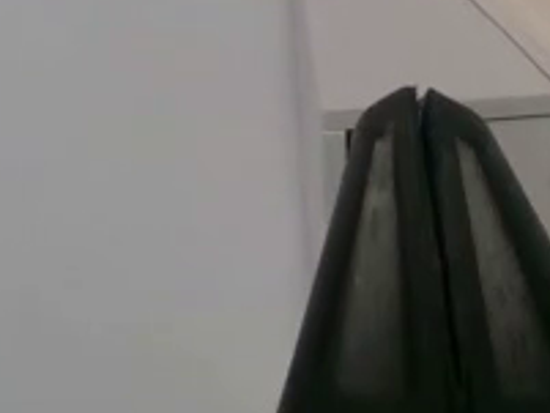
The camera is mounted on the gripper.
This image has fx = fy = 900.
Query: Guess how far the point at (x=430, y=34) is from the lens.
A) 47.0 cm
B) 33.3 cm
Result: B
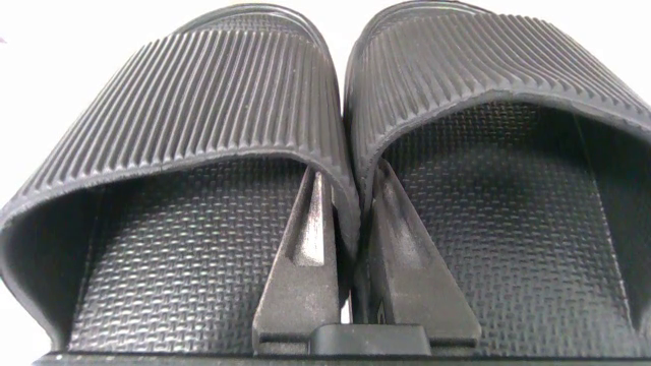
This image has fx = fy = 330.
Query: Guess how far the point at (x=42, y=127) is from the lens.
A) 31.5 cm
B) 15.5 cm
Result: A
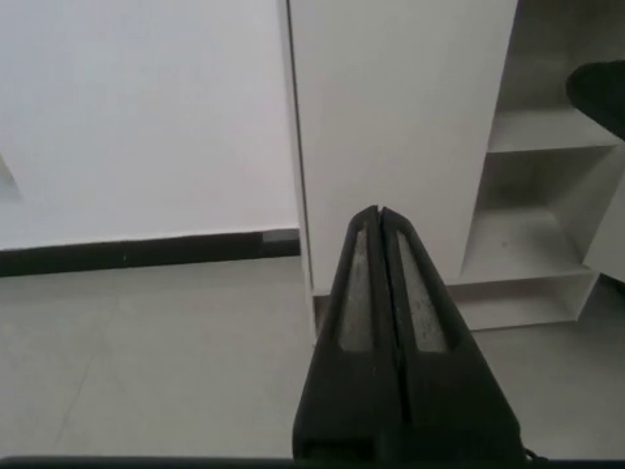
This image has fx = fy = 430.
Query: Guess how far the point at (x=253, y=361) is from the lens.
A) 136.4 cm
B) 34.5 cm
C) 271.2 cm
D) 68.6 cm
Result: D
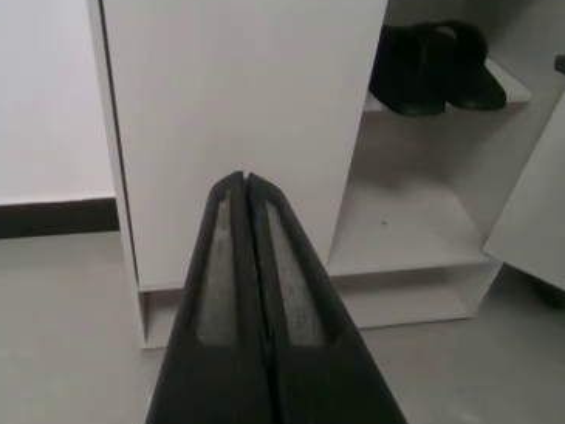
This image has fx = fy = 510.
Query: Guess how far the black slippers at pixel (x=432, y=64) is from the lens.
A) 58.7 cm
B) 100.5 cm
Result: A
